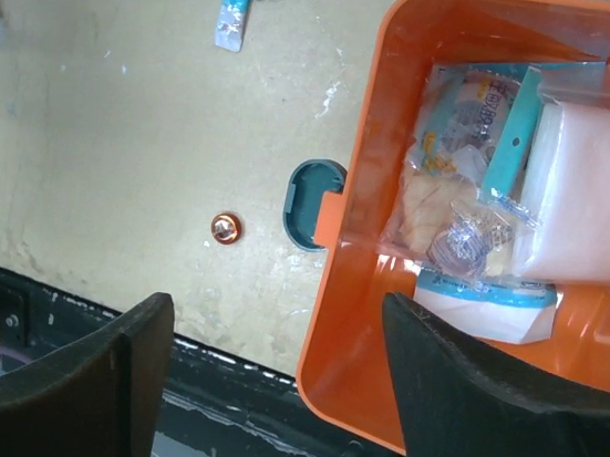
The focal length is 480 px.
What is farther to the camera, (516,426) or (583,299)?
(583,299)

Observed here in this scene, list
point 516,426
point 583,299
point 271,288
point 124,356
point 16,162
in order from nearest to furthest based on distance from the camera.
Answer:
point 516,426 → point 124,356 → point 583,299 → point 271,288 → point 16,162

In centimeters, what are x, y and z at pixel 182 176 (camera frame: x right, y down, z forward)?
(-10.6, -4.4, 41.0)

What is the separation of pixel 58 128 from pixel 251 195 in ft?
0.703

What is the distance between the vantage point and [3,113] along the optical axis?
1.555 feet

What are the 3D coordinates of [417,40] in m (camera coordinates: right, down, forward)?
(0.058, -0.097, 0.255)

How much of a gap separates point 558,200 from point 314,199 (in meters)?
0.130

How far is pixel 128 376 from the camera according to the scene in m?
0.100

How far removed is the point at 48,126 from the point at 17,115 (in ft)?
0.142

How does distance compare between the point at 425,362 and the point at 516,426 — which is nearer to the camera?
the point at 516,426

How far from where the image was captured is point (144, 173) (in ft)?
1.392

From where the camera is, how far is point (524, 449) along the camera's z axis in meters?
0.062

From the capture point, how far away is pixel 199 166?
40.1 cm

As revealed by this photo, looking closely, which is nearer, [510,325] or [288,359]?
[510,325]

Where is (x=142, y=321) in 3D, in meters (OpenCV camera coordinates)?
(-0.039, 0.022, 0.112)

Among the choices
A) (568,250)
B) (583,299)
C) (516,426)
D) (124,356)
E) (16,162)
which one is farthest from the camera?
(16,162)

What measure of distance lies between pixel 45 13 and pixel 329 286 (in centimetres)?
37.7

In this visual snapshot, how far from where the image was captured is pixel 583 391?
0.073 m

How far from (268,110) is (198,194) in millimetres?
95

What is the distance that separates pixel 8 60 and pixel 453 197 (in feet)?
1.426

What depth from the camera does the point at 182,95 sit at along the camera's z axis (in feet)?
1.291

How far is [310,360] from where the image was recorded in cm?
26.7

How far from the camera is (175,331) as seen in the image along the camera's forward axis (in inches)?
17.67
